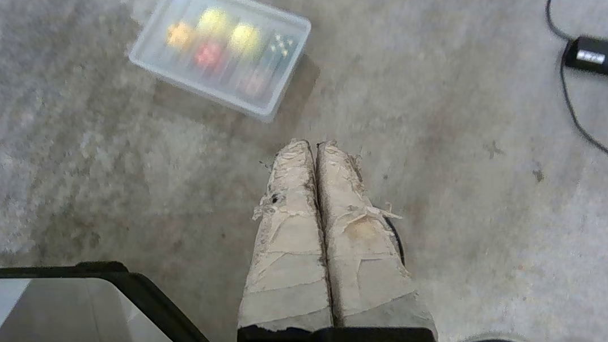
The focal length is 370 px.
How far away from the viewer does pixel column 4, row 172 sit?
[1] 637 mm
[2] 386 mm
Answer:
1
How far away from the viewer does pixel column 587, row 60 sit?
[1] 1927 mm
[2] 1108 mm
[3] 636 mm
Answer:
3
How far away from the viewer does pixel column 572, row 161 sit?
[1] 354 mm
[2] 2019 mm
[3] 633 mm
[4] 1130 mm
Answer:
3
How far away from the viewer does pixel column 112, row 126 sit?
[1] 360 mm
[2] 199 mm
[3] 651 mm
[4] 1178 mm
Answer:
3
